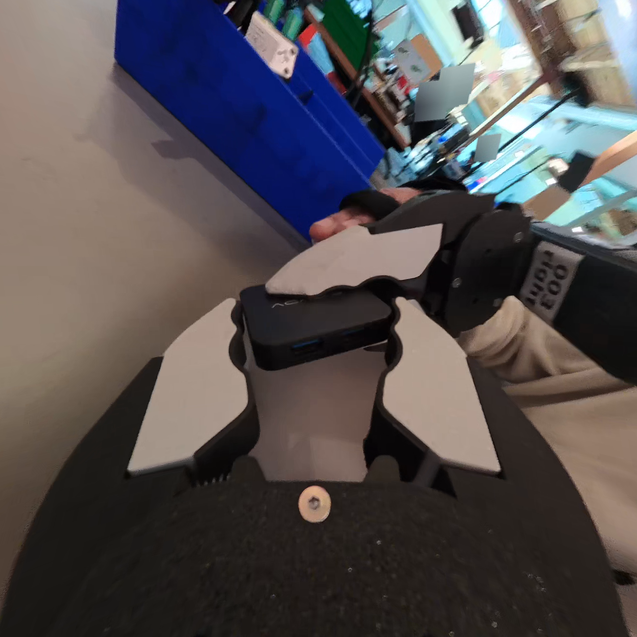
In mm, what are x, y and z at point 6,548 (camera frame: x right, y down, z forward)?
(-112, 83, 96)

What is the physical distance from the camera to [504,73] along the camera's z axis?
15.723 ft

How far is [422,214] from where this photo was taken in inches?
5.04

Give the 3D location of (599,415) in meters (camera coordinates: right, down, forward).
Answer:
(0.317, 0.109, 0.301)

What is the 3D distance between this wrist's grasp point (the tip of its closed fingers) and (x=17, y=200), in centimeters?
17.5

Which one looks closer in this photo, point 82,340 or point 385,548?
point 385,548

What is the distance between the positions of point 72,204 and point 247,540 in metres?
0.217

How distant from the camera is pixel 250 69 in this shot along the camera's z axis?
228mm

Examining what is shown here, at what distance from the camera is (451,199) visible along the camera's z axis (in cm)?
13.0

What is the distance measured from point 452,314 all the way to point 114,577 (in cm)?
17.0

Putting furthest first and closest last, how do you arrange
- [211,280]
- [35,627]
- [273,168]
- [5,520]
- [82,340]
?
[273,168]
[211,280]
[82,340]
[5,520]
[35,627]

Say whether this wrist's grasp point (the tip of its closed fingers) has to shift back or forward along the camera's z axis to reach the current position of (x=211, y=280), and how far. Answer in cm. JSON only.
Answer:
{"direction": "forward", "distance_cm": 6.9}

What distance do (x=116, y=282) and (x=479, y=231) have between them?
210 mm

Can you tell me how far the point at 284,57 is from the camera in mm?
353

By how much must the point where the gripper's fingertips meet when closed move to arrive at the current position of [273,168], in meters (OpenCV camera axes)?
(-0.046, -0.149, 0.141)

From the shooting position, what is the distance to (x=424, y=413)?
2.75 inches

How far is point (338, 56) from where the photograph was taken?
4.111ft

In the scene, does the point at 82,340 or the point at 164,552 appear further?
the point at 82,340

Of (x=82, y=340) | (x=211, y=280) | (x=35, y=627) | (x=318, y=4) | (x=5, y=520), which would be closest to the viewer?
(x=35, y=627)

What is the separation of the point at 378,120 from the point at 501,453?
69.12 inches

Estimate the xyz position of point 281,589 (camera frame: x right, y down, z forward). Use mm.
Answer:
(-6, 40, 40)

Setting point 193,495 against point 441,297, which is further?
point 441,297

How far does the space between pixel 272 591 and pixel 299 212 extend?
0.318 meters

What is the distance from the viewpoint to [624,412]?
0.287 meters

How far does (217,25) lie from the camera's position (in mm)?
213

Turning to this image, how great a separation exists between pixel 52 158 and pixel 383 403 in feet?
0.814

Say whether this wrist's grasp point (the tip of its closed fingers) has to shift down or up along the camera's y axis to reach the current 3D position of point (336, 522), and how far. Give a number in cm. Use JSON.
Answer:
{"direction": "down", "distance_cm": 4.5}
